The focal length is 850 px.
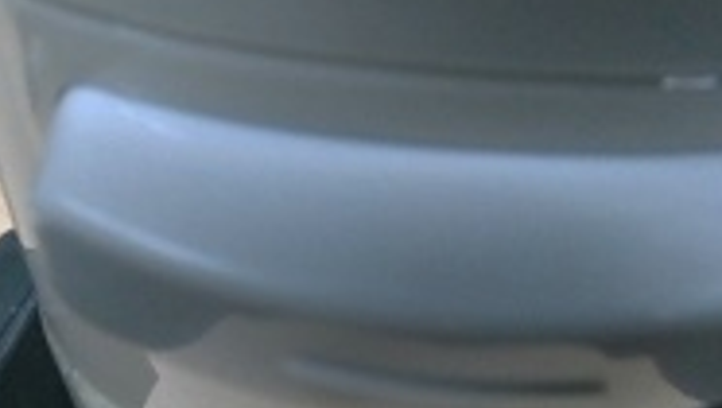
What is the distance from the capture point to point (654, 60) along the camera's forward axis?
0.045 metres

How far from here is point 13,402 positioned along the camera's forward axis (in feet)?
0.241

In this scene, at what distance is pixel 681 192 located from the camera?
0.050m

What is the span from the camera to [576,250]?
4.9 cm

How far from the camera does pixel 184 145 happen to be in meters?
0.049

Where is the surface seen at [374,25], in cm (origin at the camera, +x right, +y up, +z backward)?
(0.1, 0.9, -4.3)

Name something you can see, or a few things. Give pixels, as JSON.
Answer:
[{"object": "container", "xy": [386, 320]}]

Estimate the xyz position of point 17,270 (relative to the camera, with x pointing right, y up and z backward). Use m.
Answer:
(-0.036, -0.007, -0.086)

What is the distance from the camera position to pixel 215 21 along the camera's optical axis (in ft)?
0.145

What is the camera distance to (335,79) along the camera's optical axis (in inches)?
1.79

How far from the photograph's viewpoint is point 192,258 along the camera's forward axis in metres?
0.049
